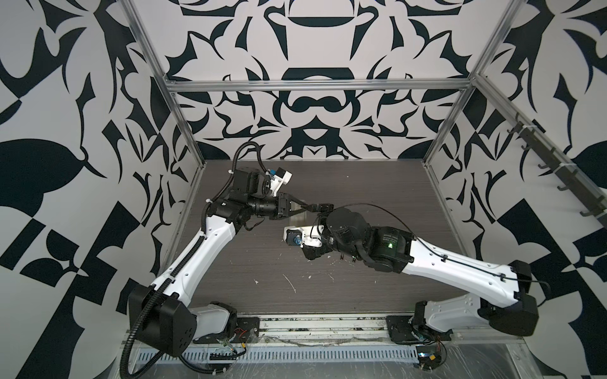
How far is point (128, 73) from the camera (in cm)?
77.6
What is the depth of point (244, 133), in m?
1.144
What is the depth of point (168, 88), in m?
0.946
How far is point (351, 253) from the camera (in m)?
0.502
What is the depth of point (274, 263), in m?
0.892
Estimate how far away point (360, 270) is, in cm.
87.7
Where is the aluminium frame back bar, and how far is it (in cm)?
(313, 86), 95.7 cm
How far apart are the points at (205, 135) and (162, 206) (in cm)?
38.8
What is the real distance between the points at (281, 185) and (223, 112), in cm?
57.4
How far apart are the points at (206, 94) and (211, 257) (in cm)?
76.3
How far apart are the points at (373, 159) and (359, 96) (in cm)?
37.7
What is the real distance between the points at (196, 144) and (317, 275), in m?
0.851
